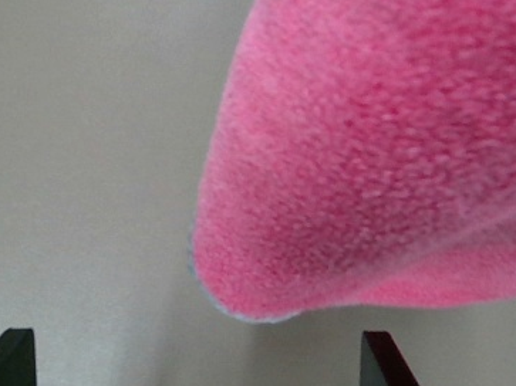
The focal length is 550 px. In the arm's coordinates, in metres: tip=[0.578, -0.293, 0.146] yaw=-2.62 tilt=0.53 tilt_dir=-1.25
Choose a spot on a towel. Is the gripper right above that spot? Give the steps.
Towel: at (451, 124)
Spot straight below the gripper: (189, 362)
Error right in the image: about 0.047 m
Error up in the image: about 0.035 m
Image right, in the arm's axes = (cos(yaw), sin(yaw)) = (cos(-2.62), sin(-2.62)) = (-0.867, -0.498)
Image up, in the arm's axes = (-sin(yaw), cos(yaw)) = (0.498, -0.867)
Move = error right * image right + error up * image up = 0.047 * (-0.867, -0.498) + 0.035 * (0.498, -0.867) = (-0.023, -0.054) m
New position = tip + move = (0.578, -0.293) + (-0.023, -0.054) = (0.555, -0.347) m
Distance to move = sqrt((-0.023)^2 + (-0.054)^2) = 0.059 m
Lined up (within 0.02 m)? 0.059 >= 0.02, so no
